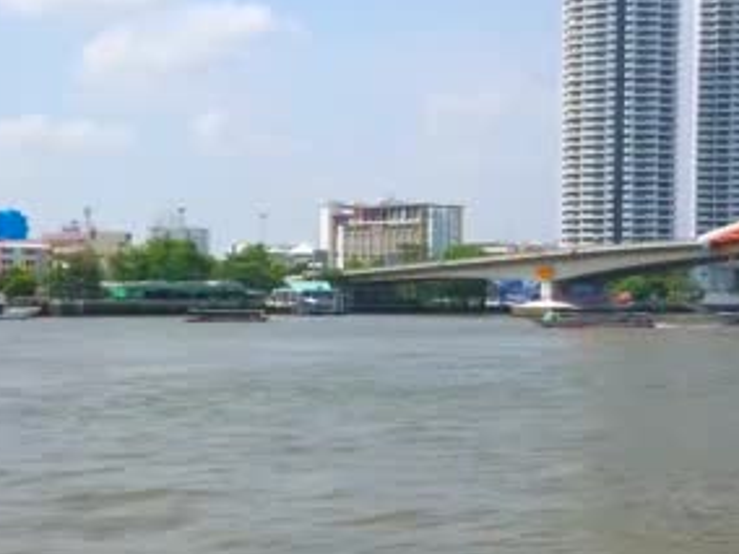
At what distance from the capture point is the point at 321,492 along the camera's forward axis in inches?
986

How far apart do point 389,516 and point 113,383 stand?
2872cm

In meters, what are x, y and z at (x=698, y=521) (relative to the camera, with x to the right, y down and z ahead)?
(4.79, 3.57, 22.04)

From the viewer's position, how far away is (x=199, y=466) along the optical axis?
2830 centimetres

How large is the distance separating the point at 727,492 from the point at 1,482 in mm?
12506

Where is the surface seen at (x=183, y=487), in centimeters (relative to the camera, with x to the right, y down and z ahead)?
(-317, 360, 2559)

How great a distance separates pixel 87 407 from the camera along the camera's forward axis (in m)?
40.9

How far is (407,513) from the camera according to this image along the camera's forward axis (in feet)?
74.7

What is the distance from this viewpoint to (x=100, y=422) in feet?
121

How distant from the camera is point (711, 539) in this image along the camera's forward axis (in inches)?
806

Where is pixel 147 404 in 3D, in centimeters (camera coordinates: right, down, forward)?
(-621, 356, 4189)

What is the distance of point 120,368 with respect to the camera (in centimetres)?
5862

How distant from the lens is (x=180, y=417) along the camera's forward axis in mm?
38077

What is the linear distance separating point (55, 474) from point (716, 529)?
1232 centimetres

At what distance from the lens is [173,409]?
4025 cm
